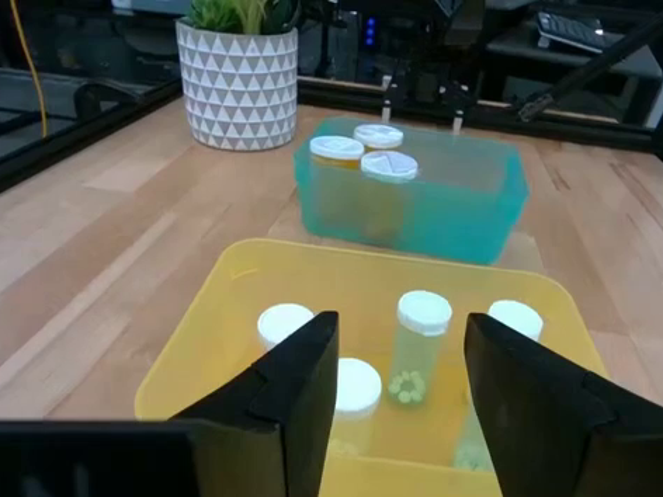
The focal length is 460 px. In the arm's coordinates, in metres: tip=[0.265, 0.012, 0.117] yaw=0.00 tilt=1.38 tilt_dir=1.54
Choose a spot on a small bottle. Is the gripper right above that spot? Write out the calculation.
Small bottle: pixel (424, 309)
Going straight down, the gripper lands: below the image
Gap right in the image ~ 0.029 m
Gap up in the image ~ 0.096 m
Image right, in the arm's axes = (cos(yaw), sin(yaw)) = (cos(0.00), sin(0.00)) = (1.000, 0.000)
Image up, in the arm's axes = (-sin(yaw), cos(yaw)) = (0.000, 1.000)
Move = gap right * image right + gap up * image up = 0.029 * (1.000, 0.000) + 0.096 * (0.000, 1.000) = (0.029, 0.096) m
Target = tip + move = (0.265, 0.012) + (0.029, 0.096) = (0.294, 0.108) m
Length of the move = sqrt(0.029**2 + 0.096**2) = 0.100 m
Lined up (within 0.02 m)? 0.100 >= 0.02, so no
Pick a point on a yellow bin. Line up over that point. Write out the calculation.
Yellow bin: pixel (268, 273)
Going straight down, the gripper lands: below the image
Gap right in the image ~ -0.055 m
Gap up in the image ~ 0.137 m
Image right, in the arm's axes = (cos(yaw), sin(yaw)) = (cos(0.00), sin(0.00)) = (1.000, 0.000)
Image up, in the arm's axes = (-sin(yaw), cos(yaw)) = (0.000, 1.000)
Move = gap right * image right + gap up * image up = -0.055 * (1.000, 0.000) + 0.137 * (0.000, 1.000) = (-0.055, 0.137) m
Target = tip + move = (0.265, 0.012) + (-0.055, 0.137) = (0.210, 0.149) m
Length of the move = sqrt((-0.055)**2 + 0.137**2) = 0.148 m
Already lined up (within 0.02 m)? 0.148 >= 0.02, so no
